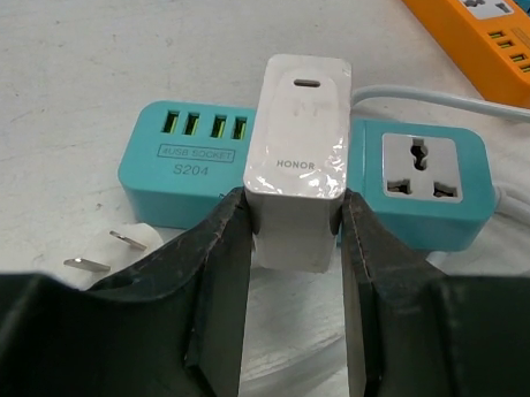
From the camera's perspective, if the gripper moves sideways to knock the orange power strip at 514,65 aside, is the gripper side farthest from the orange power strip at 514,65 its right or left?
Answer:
left
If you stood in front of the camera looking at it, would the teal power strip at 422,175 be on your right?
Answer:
no
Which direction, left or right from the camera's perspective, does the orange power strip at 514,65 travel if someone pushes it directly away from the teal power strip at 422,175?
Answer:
right
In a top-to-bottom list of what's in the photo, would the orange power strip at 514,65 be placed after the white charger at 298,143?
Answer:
no
